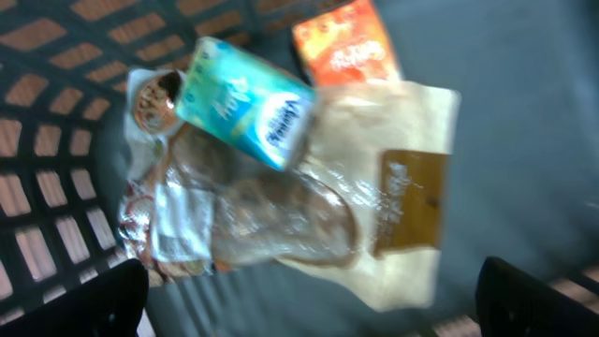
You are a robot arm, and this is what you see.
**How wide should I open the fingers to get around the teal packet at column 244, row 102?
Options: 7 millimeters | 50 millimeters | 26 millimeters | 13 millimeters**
50 millimeters

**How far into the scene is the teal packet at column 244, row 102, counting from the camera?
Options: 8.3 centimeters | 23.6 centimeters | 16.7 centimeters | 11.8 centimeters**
16.7 centimeters

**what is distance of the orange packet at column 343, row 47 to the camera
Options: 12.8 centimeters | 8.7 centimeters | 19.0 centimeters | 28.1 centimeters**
19.0 centimeters

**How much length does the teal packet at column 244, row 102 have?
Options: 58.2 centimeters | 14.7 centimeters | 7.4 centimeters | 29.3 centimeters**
7.4 centimeters

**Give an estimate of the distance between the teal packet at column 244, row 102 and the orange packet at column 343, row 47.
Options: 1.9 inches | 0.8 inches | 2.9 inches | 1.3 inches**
2.9 inches

